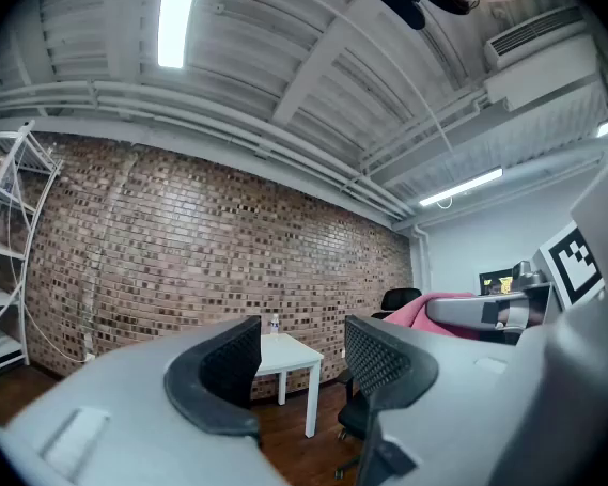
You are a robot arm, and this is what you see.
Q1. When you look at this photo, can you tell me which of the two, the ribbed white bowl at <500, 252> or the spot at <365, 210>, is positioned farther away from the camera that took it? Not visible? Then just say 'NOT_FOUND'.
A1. NOT_FOUND

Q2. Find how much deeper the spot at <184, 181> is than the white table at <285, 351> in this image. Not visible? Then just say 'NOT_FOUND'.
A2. 0.20 m.

